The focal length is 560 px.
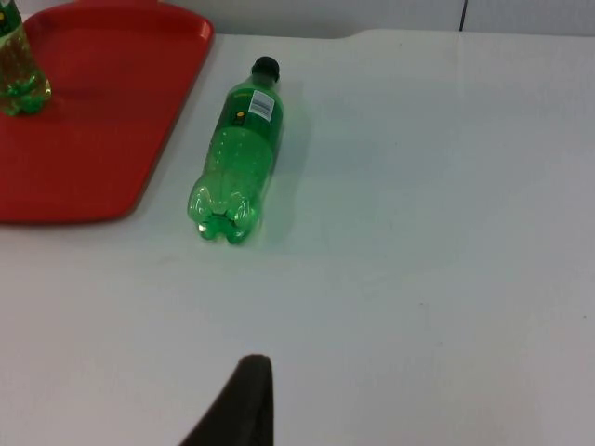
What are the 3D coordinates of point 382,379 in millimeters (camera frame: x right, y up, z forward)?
(64, -104, 420)

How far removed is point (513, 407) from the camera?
403 millimetres

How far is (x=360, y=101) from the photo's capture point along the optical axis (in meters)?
0.636

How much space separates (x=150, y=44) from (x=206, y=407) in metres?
0.500

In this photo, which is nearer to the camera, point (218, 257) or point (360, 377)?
point (360, 377)

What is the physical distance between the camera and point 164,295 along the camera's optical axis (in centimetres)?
47.7

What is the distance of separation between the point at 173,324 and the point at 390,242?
200 mm

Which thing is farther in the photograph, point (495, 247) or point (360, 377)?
point (495, 247)

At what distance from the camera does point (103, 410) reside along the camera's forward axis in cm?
41.3

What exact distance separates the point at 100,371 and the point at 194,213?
14.7 cm

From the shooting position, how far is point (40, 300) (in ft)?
1.568

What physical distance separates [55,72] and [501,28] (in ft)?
1.801

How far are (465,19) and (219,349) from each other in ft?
1.706

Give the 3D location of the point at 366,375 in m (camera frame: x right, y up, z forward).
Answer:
(0.052, -0.102, 0.422)

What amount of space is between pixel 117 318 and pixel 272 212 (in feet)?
0.550

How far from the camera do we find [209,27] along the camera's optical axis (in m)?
0.719

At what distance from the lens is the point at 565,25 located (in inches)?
27.39

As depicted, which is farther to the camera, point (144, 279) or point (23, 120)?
point (23, 120)

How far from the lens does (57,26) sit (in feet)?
2.467

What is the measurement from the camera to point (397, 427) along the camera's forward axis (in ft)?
1.300

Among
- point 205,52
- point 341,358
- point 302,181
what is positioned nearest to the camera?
point 341,358

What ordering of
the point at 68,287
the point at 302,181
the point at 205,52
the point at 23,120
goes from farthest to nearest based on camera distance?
the point at 205,52 > the point at 23,120 > the point at 302,181 > the point at 68,287

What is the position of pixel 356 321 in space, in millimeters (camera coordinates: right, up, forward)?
(48, -66, 452)
